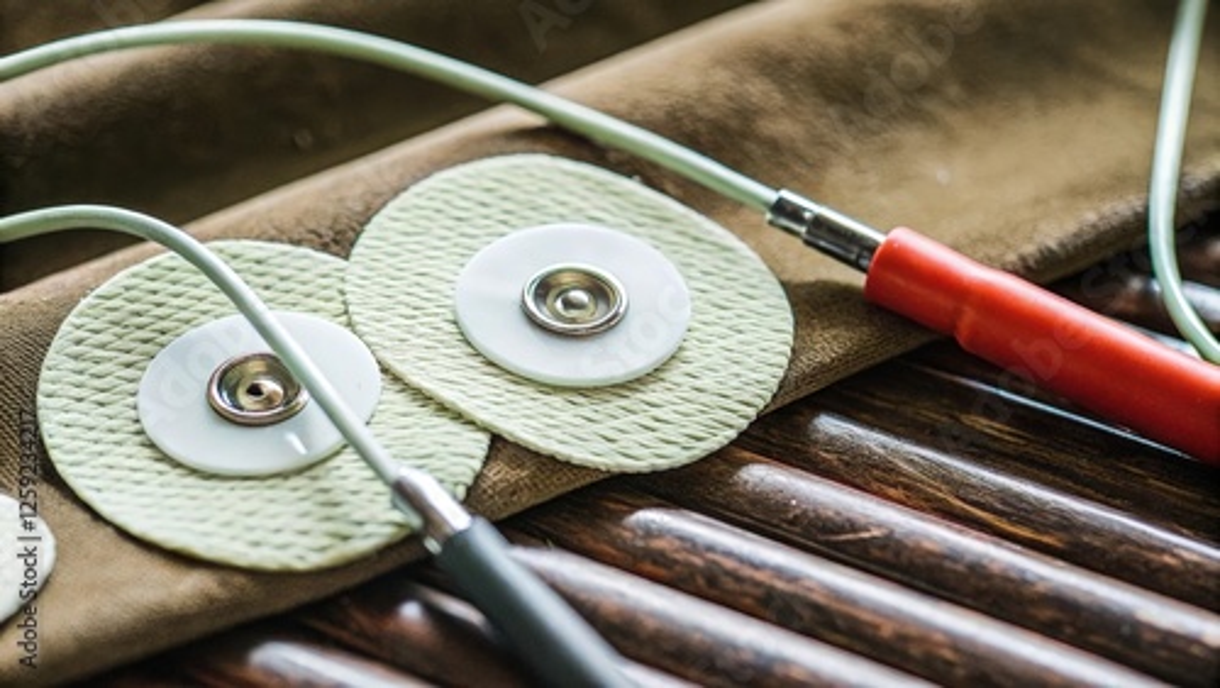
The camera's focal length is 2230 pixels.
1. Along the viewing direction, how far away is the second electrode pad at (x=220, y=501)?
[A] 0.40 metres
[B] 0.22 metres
B
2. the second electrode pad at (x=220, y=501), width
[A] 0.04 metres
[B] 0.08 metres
A
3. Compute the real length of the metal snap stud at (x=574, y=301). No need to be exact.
0.01 metres
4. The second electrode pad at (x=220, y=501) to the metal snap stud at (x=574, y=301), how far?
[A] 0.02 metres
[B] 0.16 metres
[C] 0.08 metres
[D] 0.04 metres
D
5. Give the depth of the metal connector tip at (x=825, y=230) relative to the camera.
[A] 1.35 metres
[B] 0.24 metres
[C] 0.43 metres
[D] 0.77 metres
B
